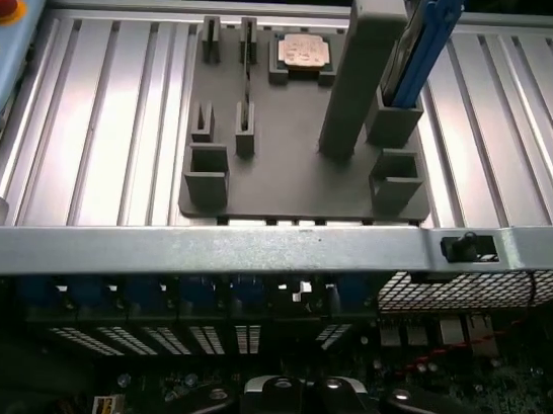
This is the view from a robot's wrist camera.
<question>Estimate the distance from the camera to the spot at pixel 449,254. (in cm)</question>
<answer>13.4</answer>
<question>depth of the spot at pixel 359,135
(in cm)</question>
<answer>33.4</answer>
<question>Based on this photo, what's the distance between the spot at pixel 523,388 and the spot at pixel 487,359? (in cm)</question>
<answer>2.8</answer>
<question>Find the depth of the spot at pixel 295,65. (in cm)</question>
<answer>38.4</answer>
<question>closer one? the spot at pixel 487,359 / the spot at pixel 544,53</question>
<answer>spot at pixel 487,359</answer>
<question>Check which of the spot at pixel 387,231 and the spot at pixel 523,388 is farther from the camera.</question>
<answer>spot at pixel 523,388</answer>
